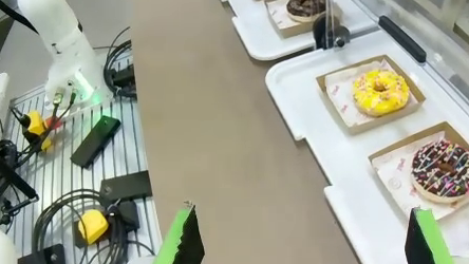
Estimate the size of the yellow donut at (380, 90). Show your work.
Real size ≈ 9.3 cm
Opposite edges: (355, 101), (406, 82)
Apparent size = √((406 - 355)² + (101 - 82)²) = 54 px
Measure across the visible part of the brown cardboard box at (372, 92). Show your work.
Real size ≈ 14.9 cm
Opposite edges: (330, 108), (410, 78)
Apparent size = √((410 - 330)² + (108 - 78)²) = 85 px
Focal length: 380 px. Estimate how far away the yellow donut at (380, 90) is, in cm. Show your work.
Depth = focal length · real size / apparent size = 380 · 9.3 / 54 = 65.4 cm
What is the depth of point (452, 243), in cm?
45.5
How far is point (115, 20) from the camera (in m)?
2.69
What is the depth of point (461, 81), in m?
0.40
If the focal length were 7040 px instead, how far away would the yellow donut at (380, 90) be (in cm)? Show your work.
Depth = focal length · real size / apparent size = 7040 · 9.3 / 54 = 1212.4 cm
